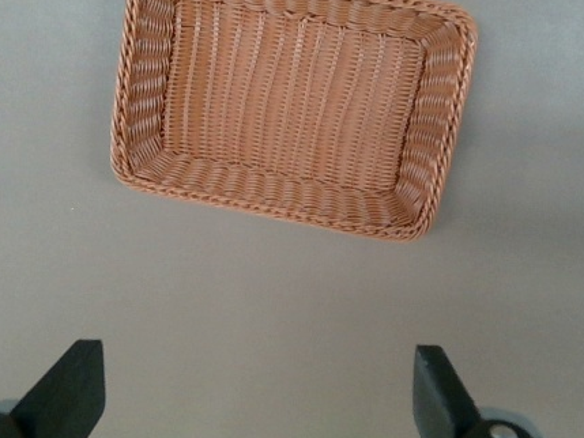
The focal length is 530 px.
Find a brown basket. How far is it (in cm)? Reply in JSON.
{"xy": [290, 94], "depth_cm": 58.5}
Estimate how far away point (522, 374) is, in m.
0.651
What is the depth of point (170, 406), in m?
0.676
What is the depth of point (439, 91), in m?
0.548
